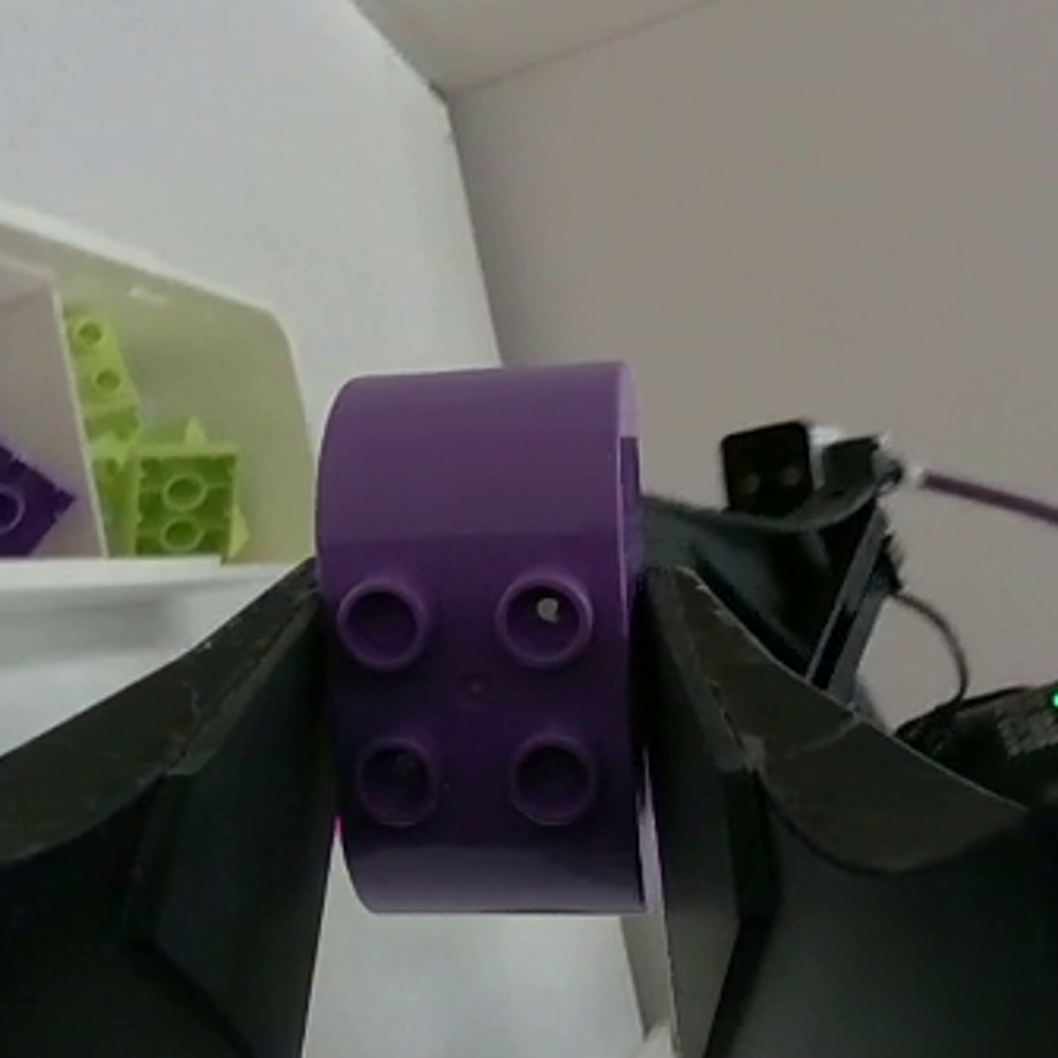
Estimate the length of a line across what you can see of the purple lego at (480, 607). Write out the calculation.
Actual size ≈ 5.9 cm
Edges: (480, 373), (480, 908)
Size in the image = 908 − 373 = 535 px
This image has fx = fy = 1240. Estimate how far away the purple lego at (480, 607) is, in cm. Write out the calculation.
Distance from the camera = focal length × actual size ÷ size in the image = 1240 × 5.9 ÷ 535 = 13.7 cm
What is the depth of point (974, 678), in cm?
82.1
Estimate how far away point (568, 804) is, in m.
0.127
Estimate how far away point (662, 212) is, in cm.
94.1
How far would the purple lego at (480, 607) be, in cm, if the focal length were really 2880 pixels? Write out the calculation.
Distance from the camera = focal length × actual size ÷ size in the image = 2880 × 5.9 ÷ 535 = 31.8 cm
